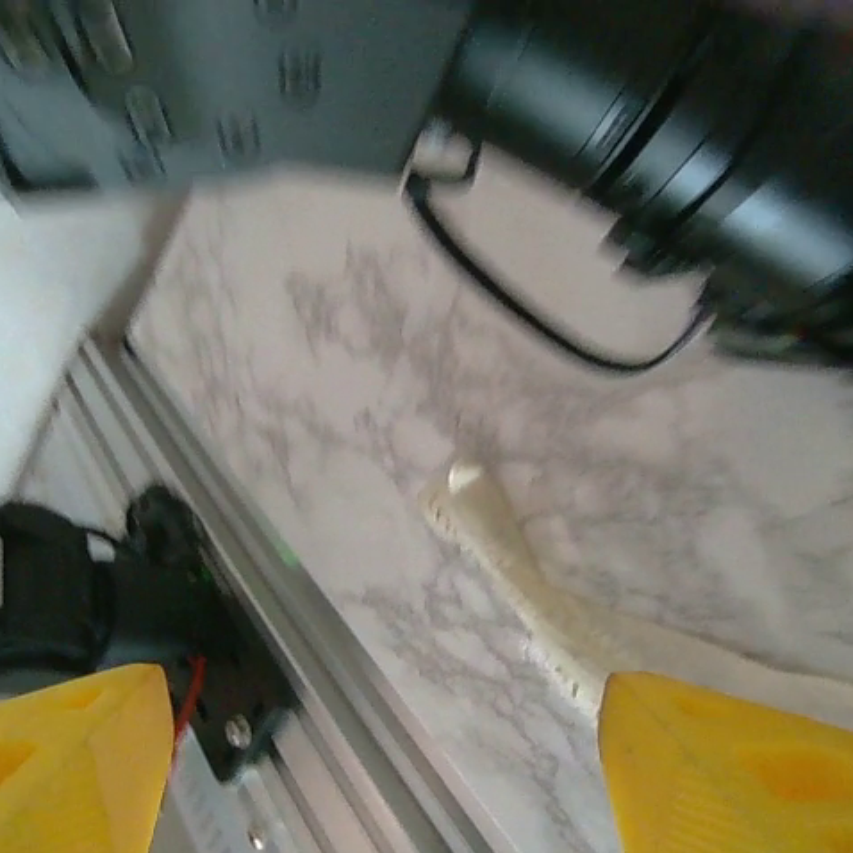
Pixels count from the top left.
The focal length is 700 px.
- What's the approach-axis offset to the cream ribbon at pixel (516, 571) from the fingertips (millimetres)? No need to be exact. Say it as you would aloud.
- one hundred sixty-eight millimetres
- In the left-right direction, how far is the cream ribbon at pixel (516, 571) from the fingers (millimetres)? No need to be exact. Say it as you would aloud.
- right: fifty-three millimetres
